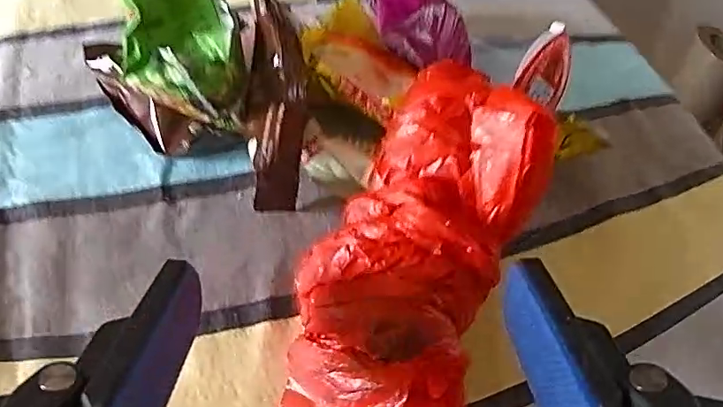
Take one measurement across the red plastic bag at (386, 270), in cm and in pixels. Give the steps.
Real span ≈ 4.6 cm
Endpoints: (312, 245), (480, 303)
Span in pixels = √((480 - 312)² + (303 - 245)²) = 178 px
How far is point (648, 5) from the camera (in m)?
1.415
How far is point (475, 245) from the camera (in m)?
0.130
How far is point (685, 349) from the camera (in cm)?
16.2
